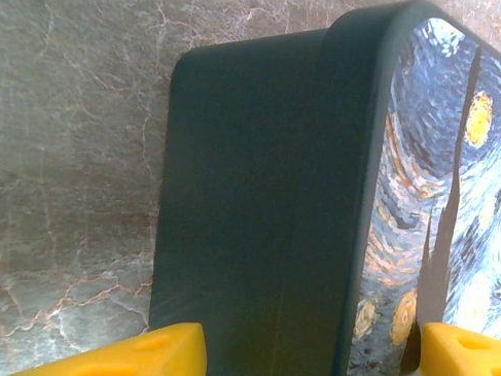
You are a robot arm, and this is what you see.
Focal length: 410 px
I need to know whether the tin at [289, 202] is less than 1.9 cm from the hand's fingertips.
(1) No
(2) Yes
1

